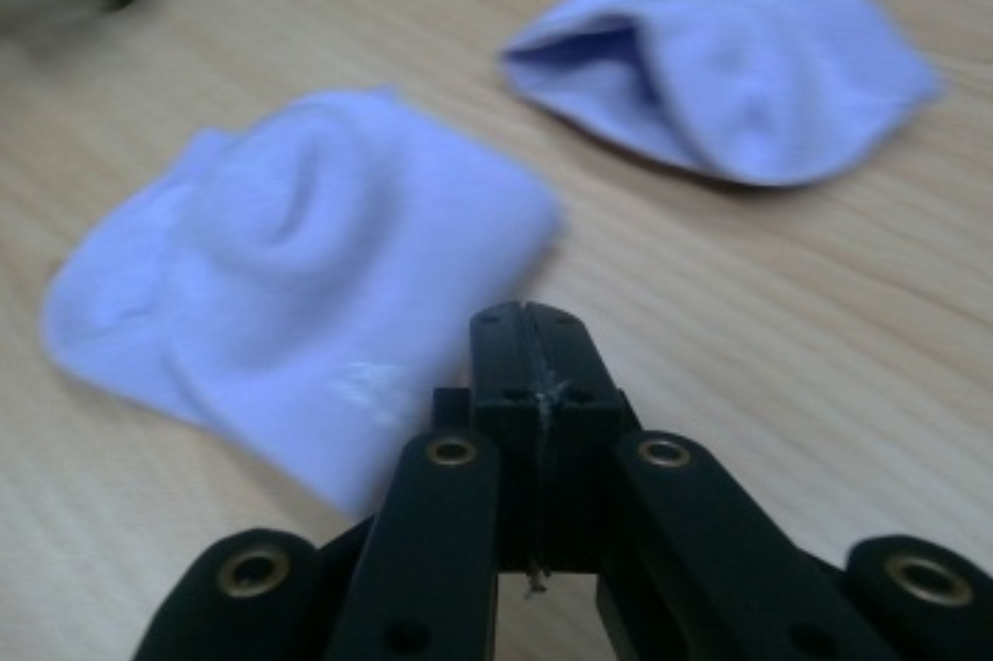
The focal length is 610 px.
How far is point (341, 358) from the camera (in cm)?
13.4
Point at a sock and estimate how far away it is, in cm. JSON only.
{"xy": [752, 85], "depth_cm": 14.7}
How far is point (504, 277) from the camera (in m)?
0.14
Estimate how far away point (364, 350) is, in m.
0.13
